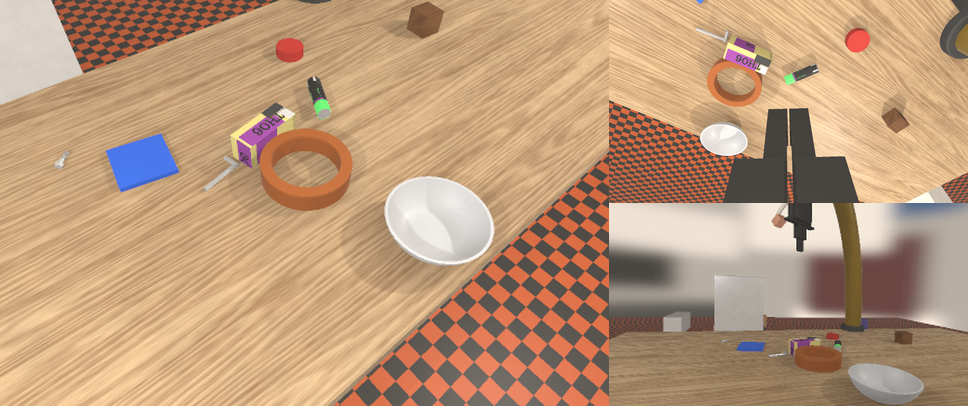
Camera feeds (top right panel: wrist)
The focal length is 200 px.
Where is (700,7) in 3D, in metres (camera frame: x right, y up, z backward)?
(-0.138, 0.148, -0.316)

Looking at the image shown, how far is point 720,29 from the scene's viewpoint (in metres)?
0.337

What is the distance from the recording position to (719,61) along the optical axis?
14.01 inches

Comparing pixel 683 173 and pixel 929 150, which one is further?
pixel 683 173

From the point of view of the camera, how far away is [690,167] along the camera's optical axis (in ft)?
5.065

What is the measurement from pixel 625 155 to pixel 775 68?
5.279 feet

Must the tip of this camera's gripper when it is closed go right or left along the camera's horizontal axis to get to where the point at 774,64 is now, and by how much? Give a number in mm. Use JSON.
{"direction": "left", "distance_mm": 26}

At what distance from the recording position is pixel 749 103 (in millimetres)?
401

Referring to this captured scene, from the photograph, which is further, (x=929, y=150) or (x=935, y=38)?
(x=929, y=150)

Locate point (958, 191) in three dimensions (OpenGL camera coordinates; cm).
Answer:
(163.1, -85.9, -192.1)

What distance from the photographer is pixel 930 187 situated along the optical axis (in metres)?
0.672

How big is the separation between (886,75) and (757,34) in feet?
0.873

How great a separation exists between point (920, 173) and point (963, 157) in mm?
121

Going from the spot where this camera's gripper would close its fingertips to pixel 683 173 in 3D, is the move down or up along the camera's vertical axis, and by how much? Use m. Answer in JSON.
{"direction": "down", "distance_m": 0.568}

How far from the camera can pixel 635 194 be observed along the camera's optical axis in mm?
1740

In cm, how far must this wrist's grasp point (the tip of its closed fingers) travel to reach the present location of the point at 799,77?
27.3

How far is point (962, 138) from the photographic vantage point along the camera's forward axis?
0.530 m

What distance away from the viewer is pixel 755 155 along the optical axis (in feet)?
1.758

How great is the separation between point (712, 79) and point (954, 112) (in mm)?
541

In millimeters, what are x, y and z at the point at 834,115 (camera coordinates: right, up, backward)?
(106, -33, -463)

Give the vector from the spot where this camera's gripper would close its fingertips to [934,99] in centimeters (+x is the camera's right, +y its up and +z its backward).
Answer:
(32.6, 1.2, -33.5)

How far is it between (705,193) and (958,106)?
1909 mm

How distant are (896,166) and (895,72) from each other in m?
0.334

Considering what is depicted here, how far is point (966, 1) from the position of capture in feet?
1.142

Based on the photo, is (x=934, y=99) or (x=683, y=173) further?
(x=683, y=173)

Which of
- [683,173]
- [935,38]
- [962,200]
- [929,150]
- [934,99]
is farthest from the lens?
[962,200]

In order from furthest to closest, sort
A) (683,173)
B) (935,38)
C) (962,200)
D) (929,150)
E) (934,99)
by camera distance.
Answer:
(962,200) → (683,173) → (929,150) → (934,99) → (935,38)
